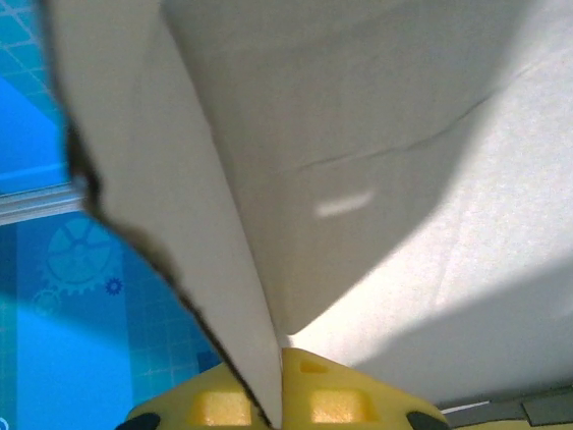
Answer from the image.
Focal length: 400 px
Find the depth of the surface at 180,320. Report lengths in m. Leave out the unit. 0.652
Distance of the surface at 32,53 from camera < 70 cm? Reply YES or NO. YES
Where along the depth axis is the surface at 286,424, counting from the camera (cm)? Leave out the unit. 6.0
